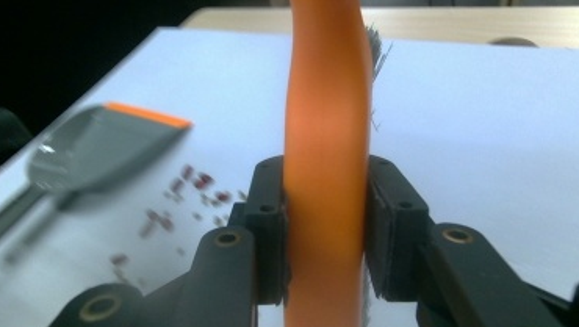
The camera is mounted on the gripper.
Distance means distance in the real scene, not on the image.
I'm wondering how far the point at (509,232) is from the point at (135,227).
Somewhere around 31.1 centimeters.

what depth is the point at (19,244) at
Approximately 36.0 centimeters.

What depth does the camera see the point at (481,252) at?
6.4 centimeters, roughly.

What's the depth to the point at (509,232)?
It's roughly 22.3 centimeters from the lens.

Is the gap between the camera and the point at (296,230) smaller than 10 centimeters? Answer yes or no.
Yes.

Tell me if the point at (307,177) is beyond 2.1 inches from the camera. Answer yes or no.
Yes.

